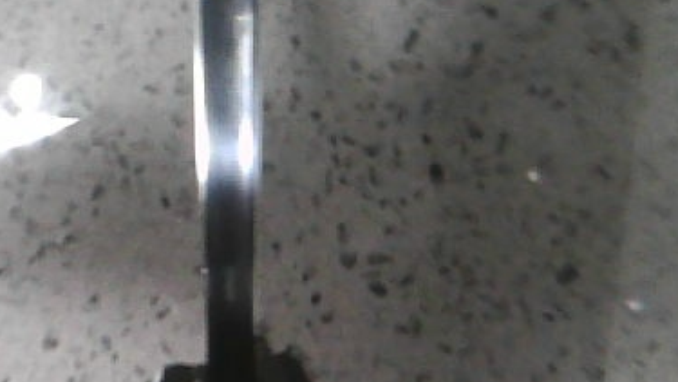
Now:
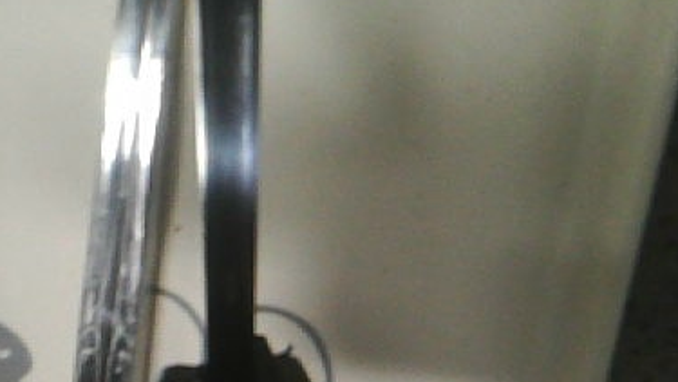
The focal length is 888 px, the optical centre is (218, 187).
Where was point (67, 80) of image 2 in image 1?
out of view
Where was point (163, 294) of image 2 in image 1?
out of view
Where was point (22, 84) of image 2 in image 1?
out of view
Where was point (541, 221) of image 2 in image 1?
out of view
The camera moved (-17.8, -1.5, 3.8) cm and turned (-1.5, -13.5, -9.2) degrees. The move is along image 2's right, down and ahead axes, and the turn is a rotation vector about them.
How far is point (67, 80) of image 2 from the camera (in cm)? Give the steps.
Match in image 1: out of view, so can't triangulate
Depth ≈ 15.4 cm
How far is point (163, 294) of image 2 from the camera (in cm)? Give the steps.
Match in image 1: out of view, so can't triangulate
Depth ≈ 16.0 cm
